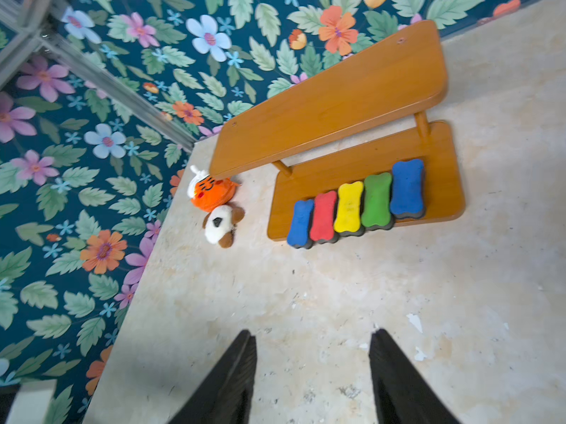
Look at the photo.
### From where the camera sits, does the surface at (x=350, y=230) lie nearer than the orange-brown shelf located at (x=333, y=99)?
no

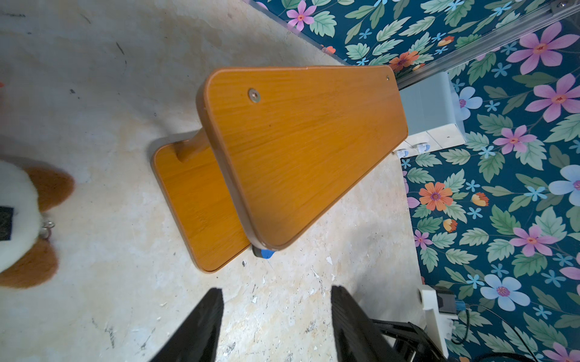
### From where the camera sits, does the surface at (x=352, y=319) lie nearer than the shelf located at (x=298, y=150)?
yes

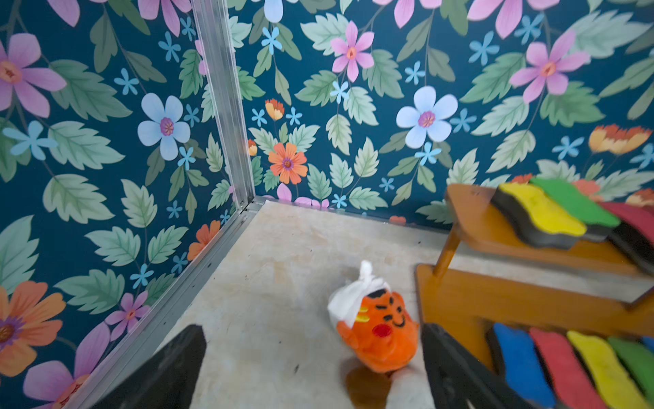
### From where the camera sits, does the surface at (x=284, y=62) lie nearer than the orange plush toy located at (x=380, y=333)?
no

